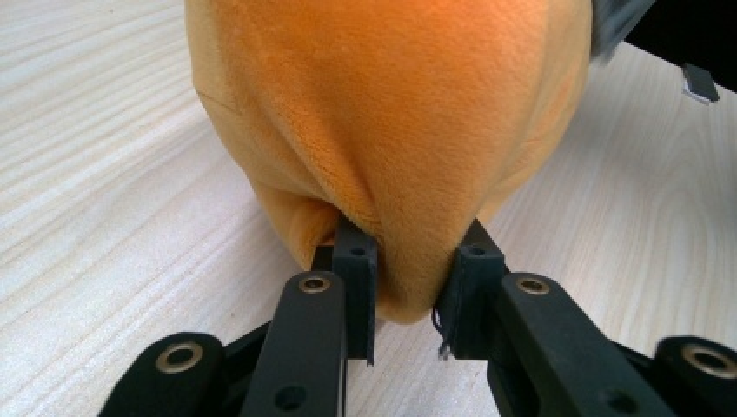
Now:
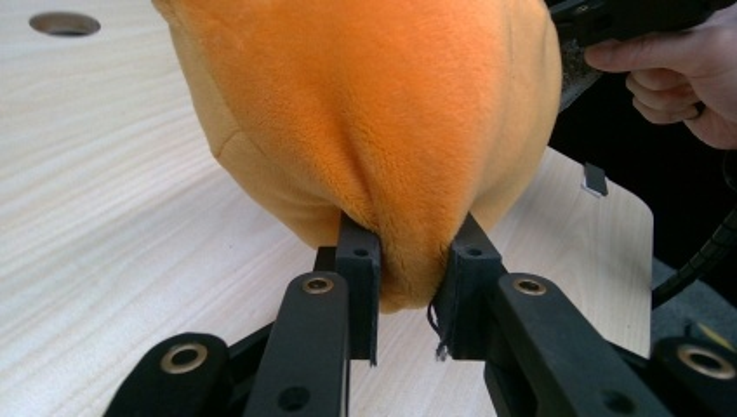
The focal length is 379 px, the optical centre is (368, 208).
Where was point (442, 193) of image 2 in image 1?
moved
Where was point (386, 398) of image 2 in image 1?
hidden
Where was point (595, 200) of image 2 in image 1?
[703, 107]
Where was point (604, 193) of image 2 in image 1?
[713, 99]
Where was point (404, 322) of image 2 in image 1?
hidden
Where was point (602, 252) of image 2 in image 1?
[722, 170]
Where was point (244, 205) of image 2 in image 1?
hidden
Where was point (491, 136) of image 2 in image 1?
moved
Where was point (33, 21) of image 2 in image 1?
out of view
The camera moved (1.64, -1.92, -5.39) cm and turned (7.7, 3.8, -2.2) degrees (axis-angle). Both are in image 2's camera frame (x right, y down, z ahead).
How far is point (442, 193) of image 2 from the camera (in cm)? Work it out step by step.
Same point in image 1: it moved, so can't triangulate
Estimated depth: about 7.8 cm
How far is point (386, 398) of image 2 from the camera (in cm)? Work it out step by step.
Same point in image 1: hidden, so can't triangulate
Estimated depth: about 18.2 cm
